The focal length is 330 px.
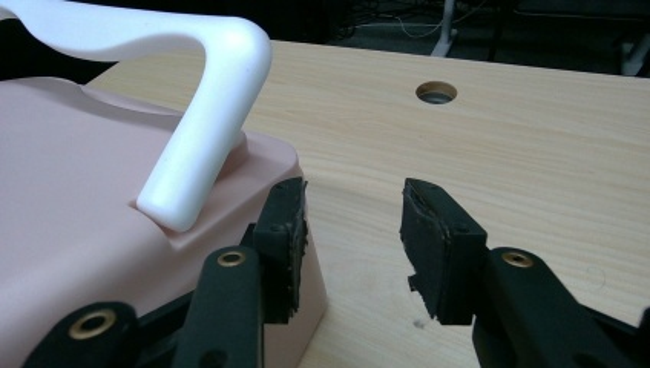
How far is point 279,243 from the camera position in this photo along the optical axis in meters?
0.074

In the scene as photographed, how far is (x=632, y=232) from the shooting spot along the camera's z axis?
263 mm

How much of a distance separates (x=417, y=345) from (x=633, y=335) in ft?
0.637

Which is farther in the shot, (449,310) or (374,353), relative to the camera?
(374,353)

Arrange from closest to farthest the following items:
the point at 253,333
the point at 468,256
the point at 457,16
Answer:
the point at 253,333 → the point at 468,256 → the point at 457,16

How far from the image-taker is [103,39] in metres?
0.189

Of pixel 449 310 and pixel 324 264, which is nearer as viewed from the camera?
pixel 449 310

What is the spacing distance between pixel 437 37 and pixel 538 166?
158.7 centimetres

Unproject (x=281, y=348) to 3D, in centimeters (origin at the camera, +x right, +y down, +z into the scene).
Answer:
(-2.7, 10.4, 20.9)

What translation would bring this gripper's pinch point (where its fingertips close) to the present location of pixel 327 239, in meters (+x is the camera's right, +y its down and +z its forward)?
(-0.006, 0.044, 0.185)

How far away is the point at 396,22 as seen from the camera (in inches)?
72.68

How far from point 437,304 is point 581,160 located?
1.076 ft

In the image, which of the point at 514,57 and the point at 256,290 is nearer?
the point at 256,290

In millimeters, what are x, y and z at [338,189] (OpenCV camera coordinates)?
(14, 6, 334)

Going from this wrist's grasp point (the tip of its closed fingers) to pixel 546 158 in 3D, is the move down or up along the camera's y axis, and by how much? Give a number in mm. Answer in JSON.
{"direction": "up", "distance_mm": 31}

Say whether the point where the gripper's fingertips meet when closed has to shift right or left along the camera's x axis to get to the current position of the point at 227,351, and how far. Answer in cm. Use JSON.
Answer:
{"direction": "left", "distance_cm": 2.3}

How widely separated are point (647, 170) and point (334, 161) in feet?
0.938

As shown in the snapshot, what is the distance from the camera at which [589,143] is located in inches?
12.89

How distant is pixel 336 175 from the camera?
1.135 feet

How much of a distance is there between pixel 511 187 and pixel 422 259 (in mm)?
266

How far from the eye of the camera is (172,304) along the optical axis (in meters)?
0.067

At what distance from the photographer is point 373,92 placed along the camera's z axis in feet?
1.415

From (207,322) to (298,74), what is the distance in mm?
468

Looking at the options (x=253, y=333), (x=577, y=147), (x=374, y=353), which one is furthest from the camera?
(x=577, y=147)

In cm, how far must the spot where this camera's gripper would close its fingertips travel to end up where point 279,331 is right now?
13.0

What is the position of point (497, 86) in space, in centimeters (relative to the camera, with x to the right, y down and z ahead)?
(21.1, -11.8, 40.5)

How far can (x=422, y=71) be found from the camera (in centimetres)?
44.8
